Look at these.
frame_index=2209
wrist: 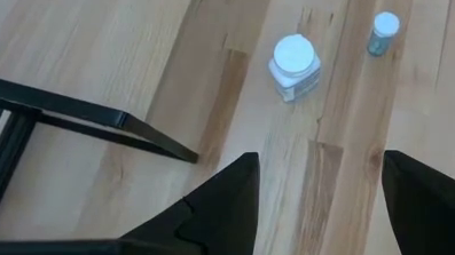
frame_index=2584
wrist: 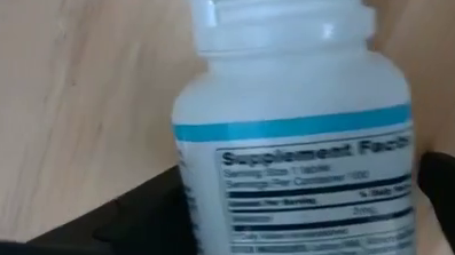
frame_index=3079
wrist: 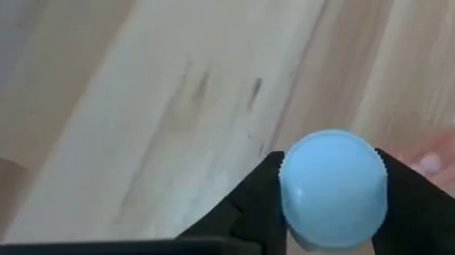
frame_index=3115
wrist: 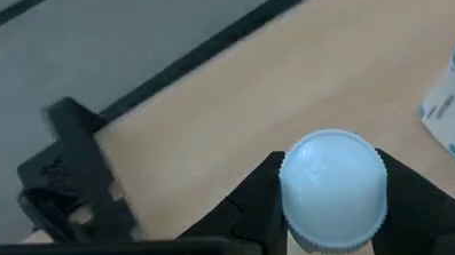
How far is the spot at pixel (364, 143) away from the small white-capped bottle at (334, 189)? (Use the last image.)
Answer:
Roughly 0.6 inches.
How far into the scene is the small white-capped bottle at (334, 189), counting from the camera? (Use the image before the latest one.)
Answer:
3.2 inches, roughly.
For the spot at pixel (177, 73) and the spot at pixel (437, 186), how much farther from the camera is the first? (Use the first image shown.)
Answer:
by 15.3 inches
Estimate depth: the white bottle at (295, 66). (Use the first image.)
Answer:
It's about 13.8 inches away.
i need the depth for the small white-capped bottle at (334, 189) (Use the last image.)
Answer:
Roughly 3.2 inches.
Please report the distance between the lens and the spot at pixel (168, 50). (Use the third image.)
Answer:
Approximately 7.8 inches.
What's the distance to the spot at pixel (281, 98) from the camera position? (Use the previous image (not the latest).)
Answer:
It's about 7.0 inches away.
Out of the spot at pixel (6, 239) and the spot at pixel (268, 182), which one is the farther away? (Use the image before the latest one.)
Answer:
I'd go with the spot at pixel (6, 239).
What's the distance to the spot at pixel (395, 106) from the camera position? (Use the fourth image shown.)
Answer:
Somewhere near 6.4 inches.
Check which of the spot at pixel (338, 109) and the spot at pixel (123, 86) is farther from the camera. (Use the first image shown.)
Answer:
The spot at pixel (338, 109), by depth.
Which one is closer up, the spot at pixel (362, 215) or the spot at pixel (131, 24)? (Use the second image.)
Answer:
The spot at pixel (362, 215) is closer to the camera.
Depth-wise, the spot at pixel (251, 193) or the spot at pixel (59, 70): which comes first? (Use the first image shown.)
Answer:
It looks like the spot at pixel (251, 193) is nearer.
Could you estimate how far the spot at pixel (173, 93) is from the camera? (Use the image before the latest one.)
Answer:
Somewhere near 7.5 inches.
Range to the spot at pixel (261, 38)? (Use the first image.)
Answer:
17.9 inches from the camera.
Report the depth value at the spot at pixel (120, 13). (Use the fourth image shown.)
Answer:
About 58.1 inches.
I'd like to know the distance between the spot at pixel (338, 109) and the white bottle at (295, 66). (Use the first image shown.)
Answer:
roughly 3.9 inches
